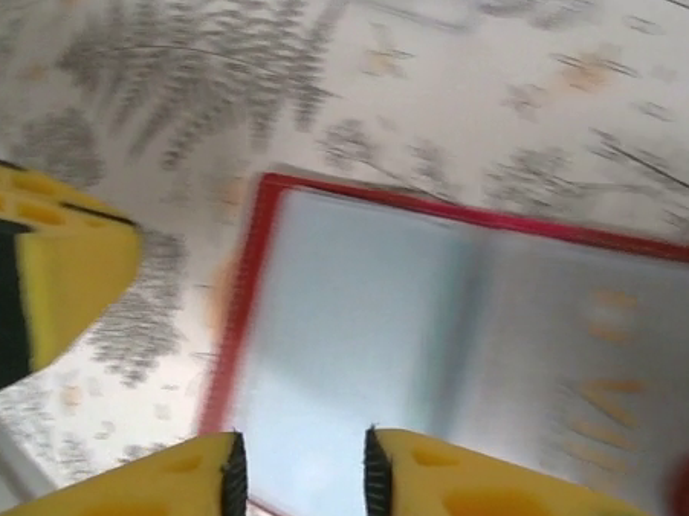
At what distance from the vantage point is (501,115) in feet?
0.558

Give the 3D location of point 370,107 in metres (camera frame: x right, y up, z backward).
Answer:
(0.008, 0.048, -0.191)

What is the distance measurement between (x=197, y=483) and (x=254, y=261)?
12.6 centimetres

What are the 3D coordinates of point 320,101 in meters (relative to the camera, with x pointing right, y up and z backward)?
(-0.008, 0.053, -0.200)

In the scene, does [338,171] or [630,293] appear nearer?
[630,293]

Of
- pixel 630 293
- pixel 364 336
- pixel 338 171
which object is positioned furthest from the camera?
pixel 338 171

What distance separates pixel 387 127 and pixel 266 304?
6.8cm

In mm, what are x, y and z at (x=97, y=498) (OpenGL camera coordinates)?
(-29, -28, -69)

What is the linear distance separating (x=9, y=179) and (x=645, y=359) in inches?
6.31

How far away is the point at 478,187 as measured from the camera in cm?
17.1

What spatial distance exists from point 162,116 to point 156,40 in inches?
1.41

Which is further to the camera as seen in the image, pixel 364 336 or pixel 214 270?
pixel 214 270

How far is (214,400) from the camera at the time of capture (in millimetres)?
202

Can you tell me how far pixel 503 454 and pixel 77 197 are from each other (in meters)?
0.128

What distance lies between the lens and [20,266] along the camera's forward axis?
123 mm

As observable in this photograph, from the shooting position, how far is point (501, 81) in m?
0.171

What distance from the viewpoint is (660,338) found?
13.7 cm

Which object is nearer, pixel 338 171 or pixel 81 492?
pixel 81 492

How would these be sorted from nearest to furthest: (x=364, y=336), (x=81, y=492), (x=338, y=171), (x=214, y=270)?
(x=81, y=492)
(x=364, y=336)
(x=338, y=171)
(x=214, y=270)

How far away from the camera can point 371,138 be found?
189 millimetres

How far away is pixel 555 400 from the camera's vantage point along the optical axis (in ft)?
0.480

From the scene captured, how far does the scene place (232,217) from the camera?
0.212m
